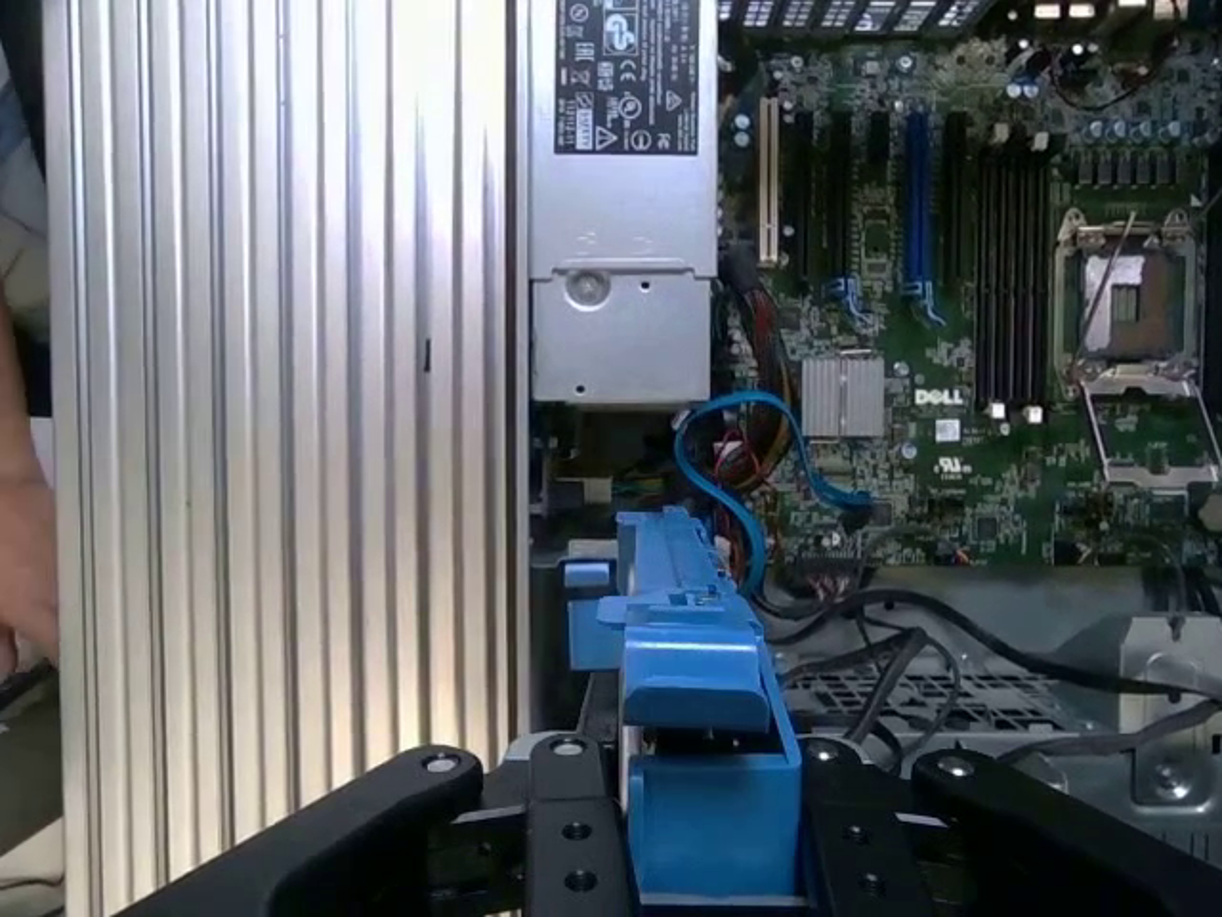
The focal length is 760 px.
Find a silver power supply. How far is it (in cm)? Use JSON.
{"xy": [621, 230], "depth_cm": 26.2}
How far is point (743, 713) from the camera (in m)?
0.11
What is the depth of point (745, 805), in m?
0.10
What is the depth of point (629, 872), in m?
0.09
